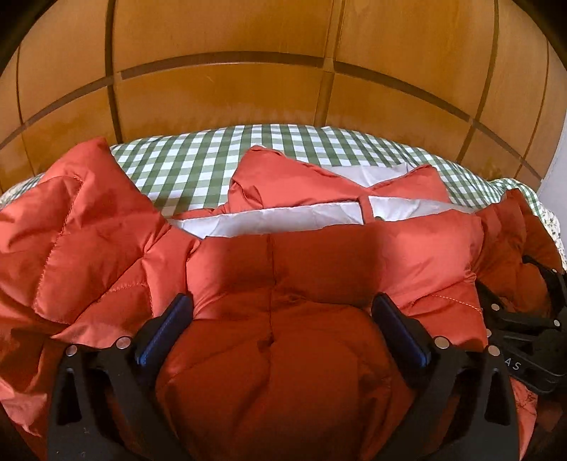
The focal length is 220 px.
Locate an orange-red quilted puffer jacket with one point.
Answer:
[284, 277]

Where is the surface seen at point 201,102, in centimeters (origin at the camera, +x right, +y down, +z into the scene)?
(-13.1, -21.3, 28.0)

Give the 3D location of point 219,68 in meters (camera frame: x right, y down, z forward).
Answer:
(-0.096, -0.251, 0.244)

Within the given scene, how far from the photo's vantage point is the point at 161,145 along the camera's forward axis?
27.4 cm

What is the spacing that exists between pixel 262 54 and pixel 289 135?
0.140 metres

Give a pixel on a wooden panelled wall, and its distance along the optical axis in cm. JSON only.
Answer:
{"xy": [230, 99], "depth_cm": 28.5}

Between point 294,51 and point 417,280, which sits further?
point 294,51

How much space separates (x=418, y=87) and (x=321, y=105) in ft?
0.630

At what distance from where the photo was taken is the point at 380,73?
25.8 centimetres

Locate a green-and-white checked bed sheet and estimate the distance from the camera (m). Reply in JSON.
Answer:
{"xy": [198, 163], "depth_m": 0.250}

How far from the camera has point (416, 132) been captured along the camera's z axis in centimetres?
33.6

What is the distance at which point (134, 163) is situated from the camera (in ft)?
0.819

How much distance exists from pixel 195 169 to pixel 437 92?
44.3 cm

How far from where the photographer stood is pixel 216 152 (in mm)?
265

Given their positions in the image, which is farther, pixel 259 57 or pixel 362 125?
pixel 362 125

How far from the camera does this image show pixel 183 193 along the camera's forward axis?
0.214 meters

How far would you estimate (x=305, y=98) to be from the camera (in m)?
0.294

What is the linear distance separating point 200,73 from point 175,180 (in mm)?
181

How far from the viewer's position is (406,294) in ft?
0.357

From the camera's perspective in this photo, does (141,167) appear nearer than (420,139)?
Yes
